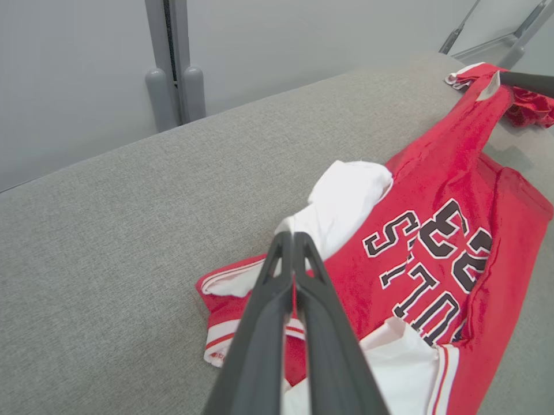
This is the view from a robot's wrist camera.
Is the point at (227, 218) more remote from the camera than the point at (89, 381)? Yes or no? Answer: yes
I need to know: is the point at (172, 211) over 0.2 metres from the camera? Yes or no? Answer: yes
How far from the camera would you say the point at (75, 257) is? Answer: around 0.235 metres
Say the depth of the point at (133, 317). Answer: around 0.214 metres
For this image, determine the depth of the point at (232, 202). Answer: around 0.288 metres
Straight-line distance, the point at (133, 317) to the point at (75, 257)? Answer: around 0.073 metres
